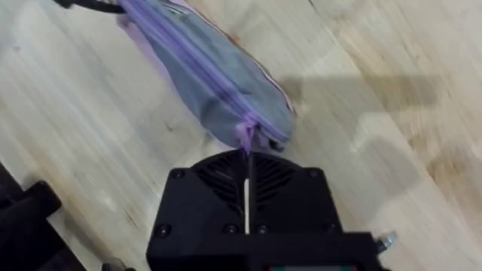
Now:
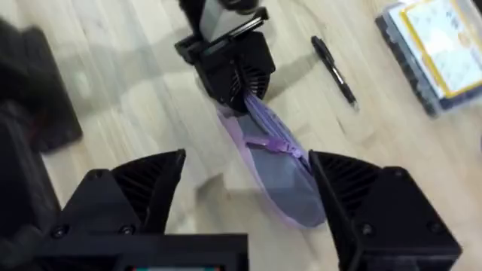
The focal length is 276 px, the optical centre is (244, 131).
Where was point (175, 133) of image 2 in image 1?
[87, 62]
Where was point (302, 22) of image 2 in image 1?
out of view
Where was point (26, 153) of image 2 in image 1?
out of view
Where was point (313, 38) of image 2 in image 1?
out of view
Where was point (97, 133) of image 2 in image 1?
[7, 82]
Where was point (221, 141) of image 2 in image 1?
[144, 61]
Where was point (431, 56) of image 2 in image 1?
out of view
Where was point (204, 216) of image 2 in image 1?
[150, 157]
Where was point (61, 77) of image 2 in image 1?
out of view
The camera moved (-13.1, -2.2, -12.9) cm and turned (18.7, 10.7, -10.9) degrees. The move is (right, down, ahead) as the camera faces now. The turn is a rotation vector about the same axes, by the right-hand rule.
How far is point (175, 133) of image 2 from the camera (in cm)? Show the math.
In image 1: (87, 62)
Lens distortion: small
Without the rotation = (87, 62) rotated by (-18.7, -10.7, 10.9) degrees = (29, 115)
Shift in x = 29 − 175 = -146 px
Pixels from centre = 29 − 244 = -215 px
Depth = (focal length × move right − pixels from centre × move ahead) / shift = (276 × (-13.1) − (-215) × (-12.9)) / (-146) = (-3615.6 − 2773.5) / (-146) = -6389.1 / (-146) = 43.8 cm
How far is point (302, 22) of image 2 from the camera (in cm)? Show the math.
In image 1: out of view, so can't triangulate
Depth ≈ 47.1 cm
